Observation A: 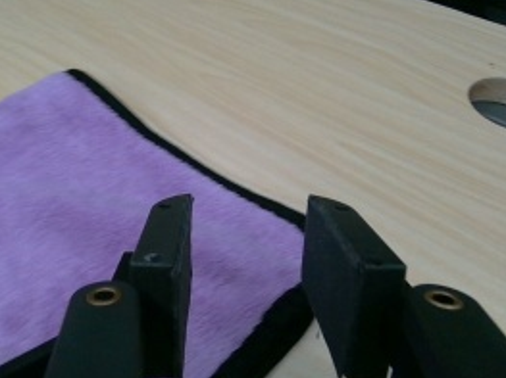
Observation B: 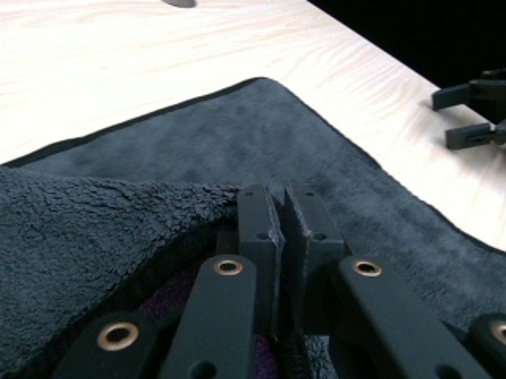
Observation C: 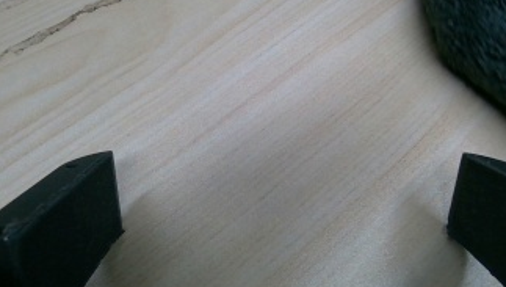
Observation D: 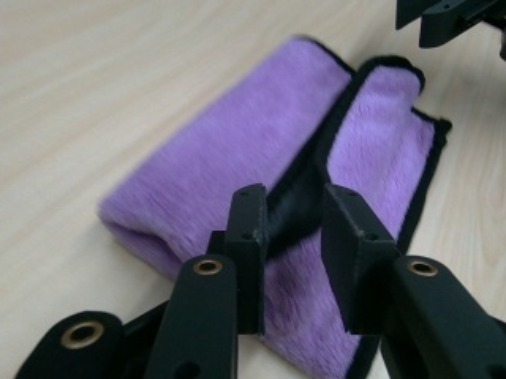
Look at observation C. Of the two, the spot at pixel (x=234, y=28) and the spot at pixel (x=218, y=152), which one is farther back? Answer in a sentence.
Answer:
The more distant is the spot at pixel (x=234, y=28).
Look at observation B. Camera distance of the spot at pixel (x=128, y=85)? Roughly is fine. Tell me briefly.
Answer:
264 millimetres.
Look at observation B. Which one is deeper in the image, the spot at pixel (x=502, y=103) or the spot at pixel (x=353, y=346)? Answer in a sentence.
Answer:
The spot at pixel (x=502, y=103) sits farther back.
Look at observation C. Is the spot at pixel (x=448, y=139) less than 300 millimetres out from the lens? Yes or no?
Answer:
yes
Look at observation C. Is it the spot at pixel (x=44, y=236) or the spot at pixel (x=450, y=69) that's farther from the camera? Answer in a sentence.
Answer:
That would be the spot at pixel (x=450, y=69).
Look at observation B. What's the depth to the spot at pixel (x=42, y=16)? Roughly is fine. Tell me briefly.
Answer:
287 millimetres from the camera.
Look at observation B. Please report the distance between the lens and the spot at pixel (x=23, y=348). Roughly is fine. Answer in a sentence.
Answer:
The depth is 112 millimetres.
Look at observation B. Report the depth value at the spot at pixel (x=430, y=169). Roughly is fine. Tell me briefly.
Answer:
Roughly 336 millimetres.
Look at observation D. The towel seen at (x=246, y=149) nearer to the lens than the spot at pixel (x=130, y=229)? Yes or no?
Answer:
no
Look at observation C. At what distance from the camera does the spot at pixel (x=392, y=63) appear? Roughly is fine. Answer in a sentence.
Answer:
It's 125 millimetres away.
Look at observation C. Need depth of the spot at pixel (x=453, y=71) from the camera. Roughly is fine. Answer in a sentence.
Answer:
The depth is 123 millimetres.
